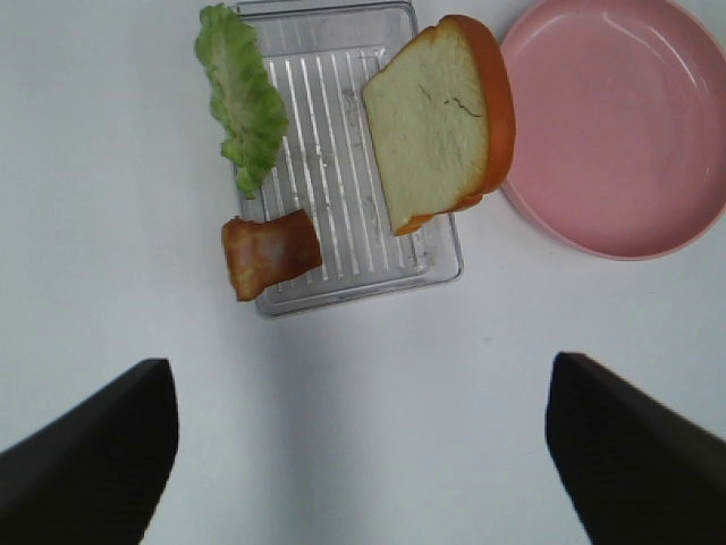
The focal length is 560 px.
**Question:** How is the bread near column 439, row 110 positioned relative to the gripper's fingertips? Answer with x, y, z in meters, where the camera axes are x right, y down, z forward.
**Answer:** (0.044, -0.108, 0.193)

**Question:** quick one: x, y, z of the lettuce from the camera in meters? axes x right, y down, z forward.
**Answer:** (-0.076, -0.094, 0.377)

